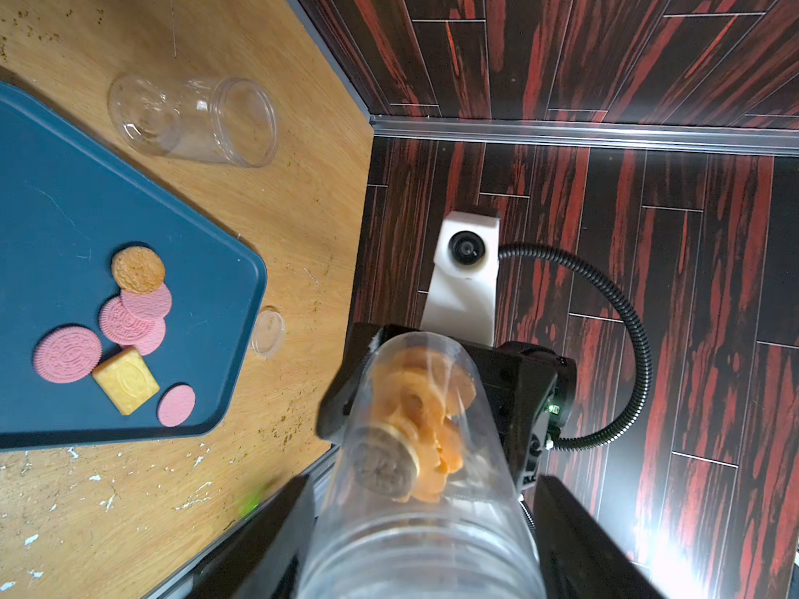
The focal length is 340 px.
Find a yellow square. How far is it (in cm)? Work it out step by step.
Position in the image: (125, 379)
Edge pixels: (110, 358), (144, 401)
Span in the image = √((144 - 110)² + (401 - 358)²) = 55 px
Real span ≈ 5.3 cm
Distance = focal length · real span / span in the image = 340 · 5.3 / 55 = 32.8 cm
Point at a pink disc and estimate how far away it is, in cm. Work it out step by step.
Position in the image: (68, 352)
Edge pixels: (67, 326), (67, 382)
Span in the image = 382 - 326 = 56 px
Real span ≈ 4.3 cm
Distance = focal length · real span / span in the image = 340 · 4.3 / 56 = 26.1 cm
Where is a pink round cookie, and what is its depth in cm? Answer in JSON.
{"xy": [148, 306], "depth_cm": 32.2}
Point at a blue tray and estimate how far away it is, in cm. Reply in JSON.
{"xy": [35, 200], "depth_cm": 24.2}
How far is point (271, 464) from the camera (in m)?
0.57
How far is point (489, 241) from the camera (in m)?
0.18
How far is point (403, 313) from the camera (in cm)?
78.0
